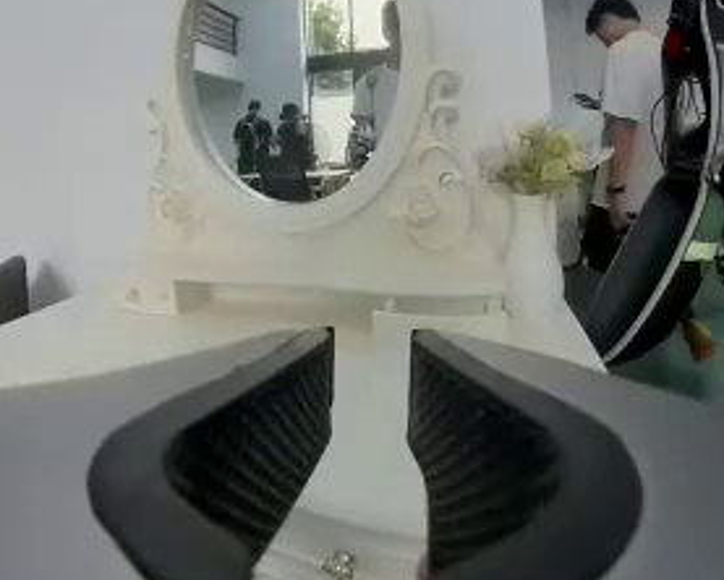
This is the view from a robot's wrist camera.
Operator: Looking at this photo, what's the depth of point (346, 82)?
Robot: around 69 cm
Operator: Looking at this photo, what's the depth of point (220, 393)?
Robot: around 8 cm
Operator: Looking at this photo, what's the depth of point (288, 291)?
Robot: around 78 cm
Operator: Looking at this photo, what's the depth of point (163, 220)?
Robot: around 83 cm
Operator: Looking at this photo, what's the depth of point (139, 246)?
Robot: around 89 cm
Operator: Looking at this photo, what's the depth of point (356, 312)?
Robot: around 74 cm
